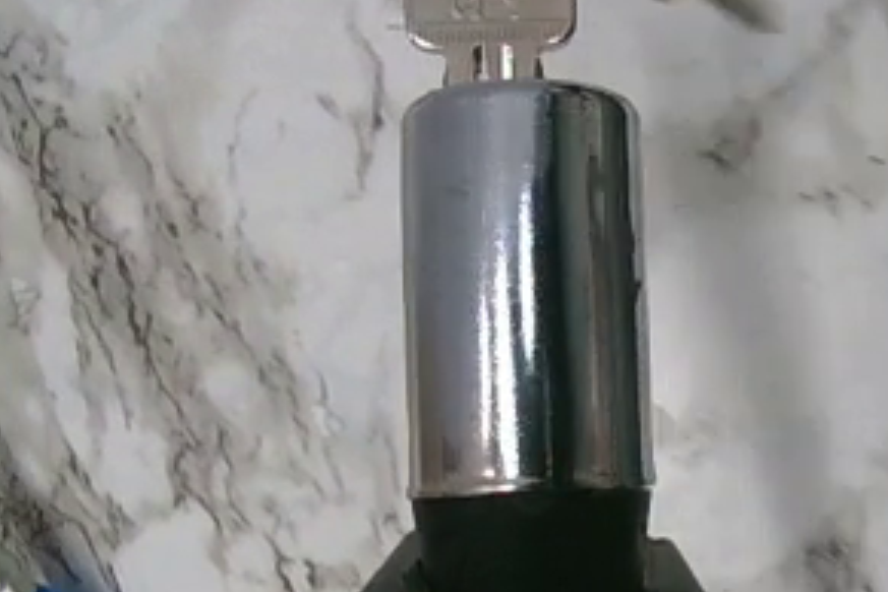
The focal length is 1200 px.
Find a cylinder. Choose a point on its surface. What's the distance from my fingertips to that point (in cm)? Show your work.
Where the fingertips would meet: at (549, 565), depth ≈ 14.9 cm
Cylinder: at (520, 172), depth ≈ 10.6 cm
Forward = object depth − fingertip depth = 10.6 − 14.9 = -4.3 cm
Right of the fingertips ≈ -0.1 cm
Down from the fingertips ≈ -4.0 cm
Straight-line distance = √(forward² + right² + down²) = √((-4.3)² + (-0.1)² + (-4.0)²) = 5.9 cm
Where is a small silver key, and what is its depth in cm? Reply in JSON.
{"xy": [492, 16], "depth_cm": 11.6}
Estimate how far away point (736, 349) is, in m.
0.240
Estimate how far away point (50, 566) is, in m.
0.275
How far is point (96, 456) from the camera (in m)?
0.263
